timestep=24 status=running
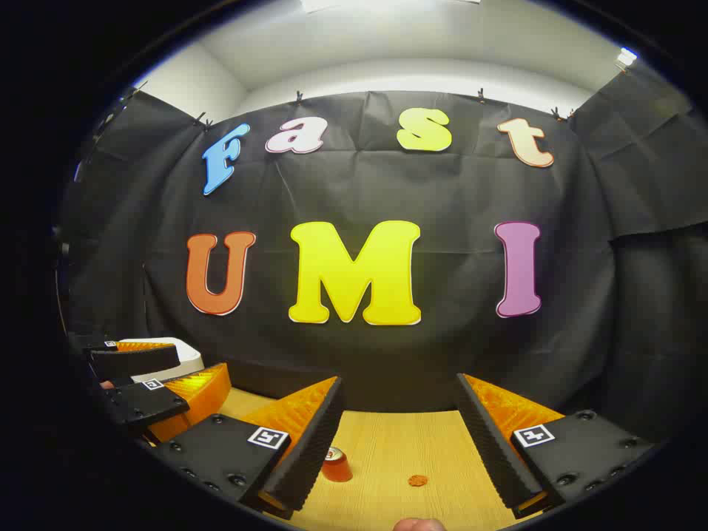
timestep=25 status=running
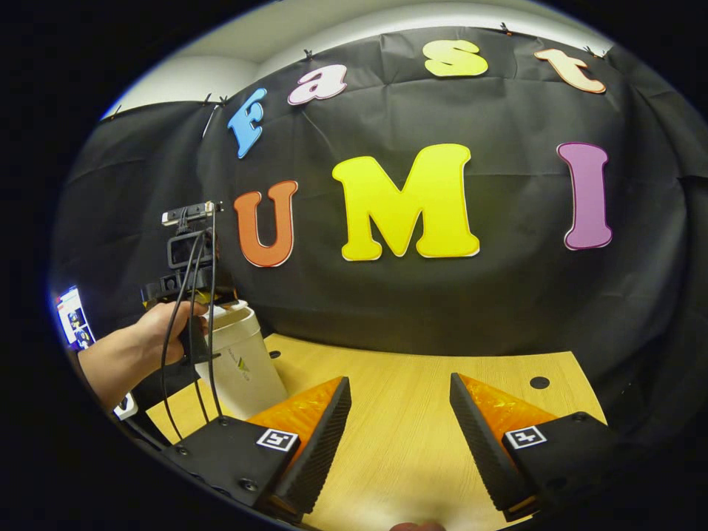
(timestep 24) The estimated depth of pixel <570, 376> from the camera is 461 millimeters.
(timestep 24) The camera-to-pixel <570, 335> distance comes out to 479 millimeters.
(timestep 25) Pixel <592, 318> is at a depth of 386 millimeters.
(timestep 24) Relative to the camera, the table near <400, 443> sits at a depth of 439 millimeters.
